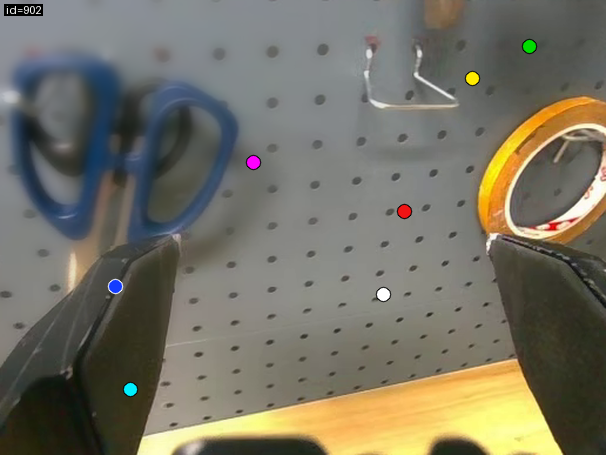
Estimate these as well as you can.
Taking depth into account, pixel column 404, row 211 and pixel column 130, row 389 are 23.0 cm apart.
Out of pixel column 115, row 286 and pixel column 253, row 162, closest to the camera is pixel column 115, row 286.
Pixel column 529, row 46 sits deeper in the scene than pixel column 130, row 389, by 16.4 cm.
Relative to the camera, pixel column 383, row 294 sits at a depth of 32.5 cm.
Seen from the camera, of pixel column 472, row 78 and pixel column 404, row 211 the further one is pixel column 404, row 211.
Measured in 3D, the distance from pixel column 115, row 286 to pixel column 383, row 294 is 26.7 cm.
